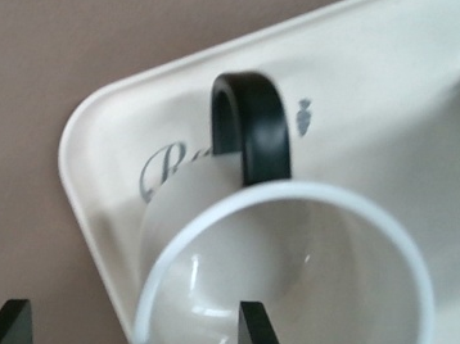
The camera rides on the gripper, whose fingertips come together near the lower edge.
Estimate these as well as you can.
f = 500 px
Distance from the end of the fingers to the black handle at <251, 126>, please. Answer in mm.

Roughly 80 mm.

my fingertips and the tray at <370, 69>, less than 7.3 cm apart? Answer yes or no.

No.

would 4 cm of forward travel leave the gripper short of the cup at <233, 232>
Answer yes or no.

Yes.

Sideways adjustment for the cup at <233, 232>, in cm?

Right: 4.2 cm.

